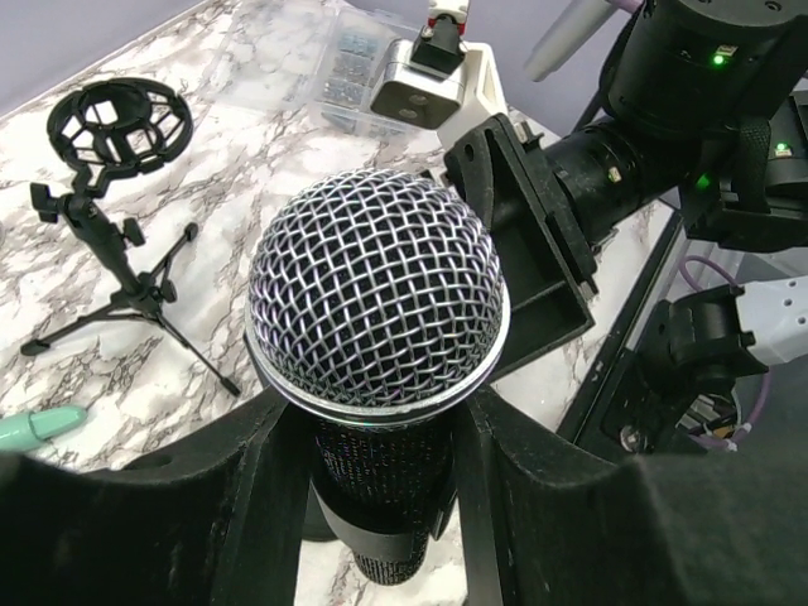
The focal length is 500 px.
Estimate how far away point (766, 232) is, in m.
0.258
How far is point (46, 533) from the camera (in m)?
0.031
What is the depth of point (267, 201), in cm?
57.6
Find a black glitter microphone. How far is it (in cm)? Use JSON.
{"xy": [380, 308], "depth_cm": 9.1}
